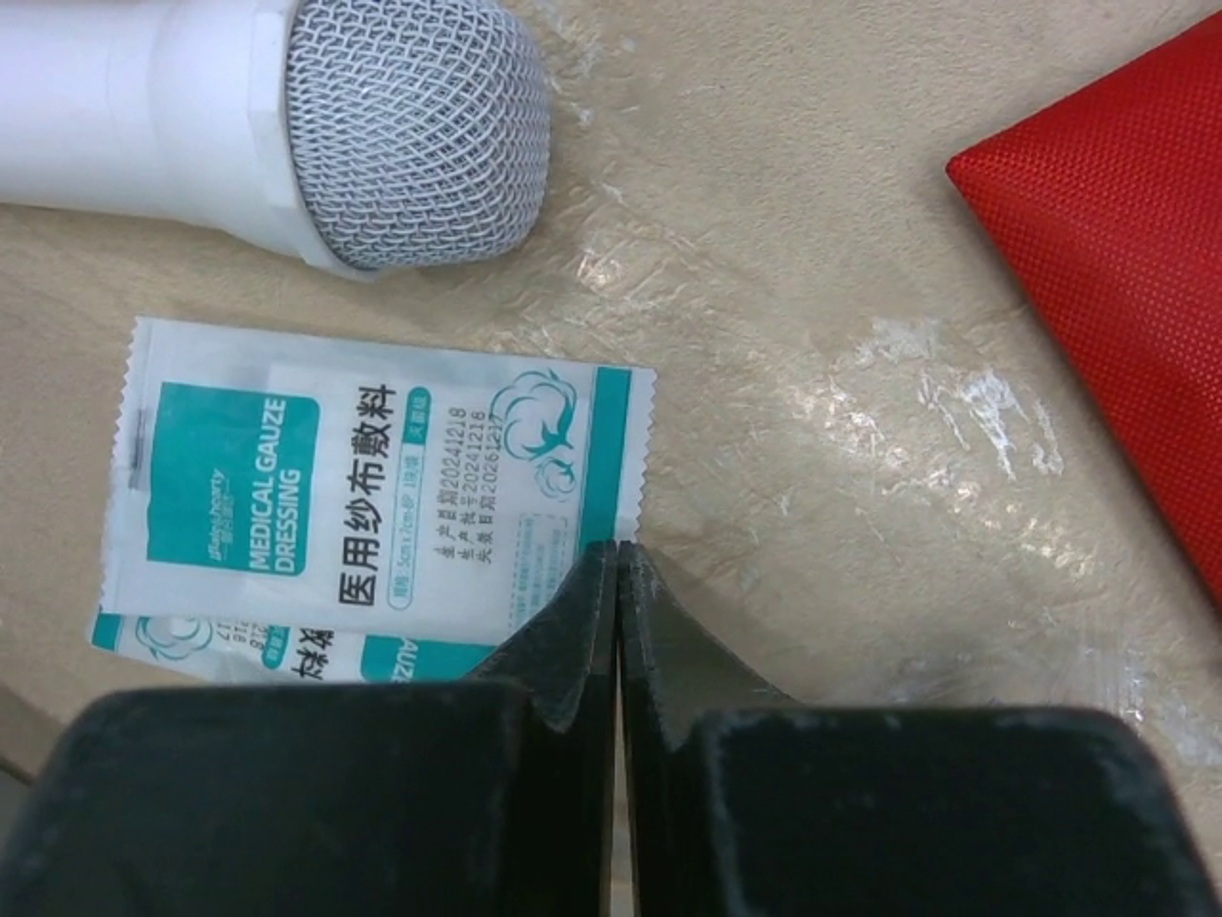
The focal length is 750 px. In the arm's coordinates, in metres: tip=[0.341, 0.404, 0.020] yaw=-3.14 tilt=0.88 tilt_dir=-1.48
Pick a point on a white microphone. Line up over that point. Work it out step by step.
White microphone: pixel (363, 138)
Going straight down, the gripper lands at: (621, 558)
Offset right in the picture ≈ -0.031 m
Offset up in the picture ≈ 0.065 m
Picture right, in the arm's axes = (cos(yaw), sin(yaw)) = (cos(-3.14), sin(-3.14)) = (-1.000, -0.002)
Picture up, in the arm's axes = (-sin(yaw), cos(yaw)) = (0.002, -1.000)
Move = offset right × picture right + offset up × picture up = -0.031 × (-1.000, -0.002) + 0.065 × (0.002, -1.000) = (0.031, -0.065) m
New position = tip + move = (0.341, 0.404) + (0.031, -0.065) = (0.372, 0.339) m
Length of the move = √(0.031² + (-0.065)²) = 0.072 m
Lined up already (within 0.02 m)? 0.072 ≥ 0.02, so no
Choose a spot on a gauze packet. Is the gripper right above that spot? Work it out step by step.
Gauze packet: pixel (308, 482)
Going straight down, the gripper lands at: (621, 558)
Offset right in the picture ≈ -0.061 m
Offset up in the picture ≈ 0.015 m
Picture right, in the arm's axes = (cos(yaw), sin(yaw)) = (cos(-3.14), sin(-3.14)) = (-1.000, -0.002)
Picture up, in the arm's axes = (-sin(yaw), cos(yaw)) = (0.002, -1.000)
Move = offset right × picture right + offset up × picture up = -0.061 × (-1.000, -0.002) + 0.015 × (0.002, -1.000) = (0.061, -0.015) m
New position = tip + move = (0.341, 0.404) + (0.061, -0.015) = (0.402, 0.389) m
Length of the move = √(0.061² + (-0.015)²) = 0.063 m
Lined up (within 0.02 m)? 0.063 ≥ 0.02, so no
